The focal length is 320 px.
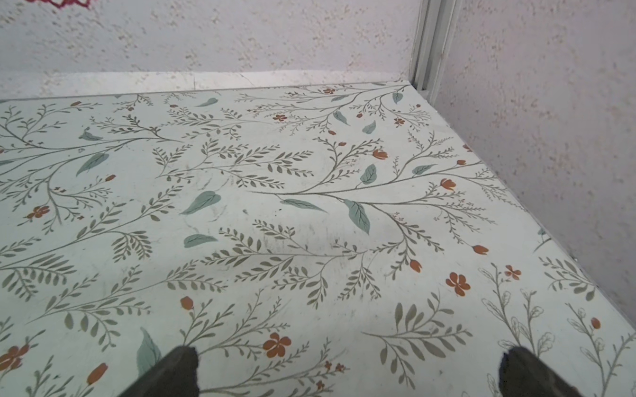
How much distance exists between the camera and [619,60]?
0.723 ft

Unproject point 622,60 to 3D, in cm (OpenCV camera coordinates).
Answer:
(23.7, -10.0, 21.9)

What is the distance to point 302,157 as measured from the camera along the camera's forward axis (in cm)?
32.7

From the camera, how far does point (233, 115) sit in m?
0.382

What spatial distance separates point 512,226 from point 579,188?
0.268 feet

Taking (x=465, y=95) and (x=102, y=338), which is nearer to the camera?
(x=102, y=338)

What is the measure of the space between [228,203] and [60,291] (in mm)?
116

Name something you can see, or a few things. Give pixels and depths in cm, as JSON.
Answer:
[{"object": "corner post", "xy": [439, 6], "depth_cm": 41.9}]

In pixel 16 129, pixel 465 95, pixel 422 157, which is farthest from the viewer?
pixel 465 95

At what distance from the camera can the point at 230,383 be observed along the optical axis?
18.1cm

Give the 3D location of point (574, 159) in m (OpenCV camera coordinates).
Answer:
(0.237, -0.034, 0.268)

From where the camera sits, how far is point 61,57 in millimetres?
426

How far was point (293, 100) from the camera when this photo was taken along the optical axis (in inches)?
16.17

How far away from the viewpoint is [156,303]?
215mm

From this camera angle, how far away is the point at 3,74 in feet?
1.396

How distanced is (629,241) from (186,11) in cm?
52.3

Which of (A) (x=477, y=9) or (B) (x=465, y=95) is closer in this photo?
(A) (x=477, y=9)

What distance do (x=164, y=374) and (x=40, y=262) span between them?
0.212 meters
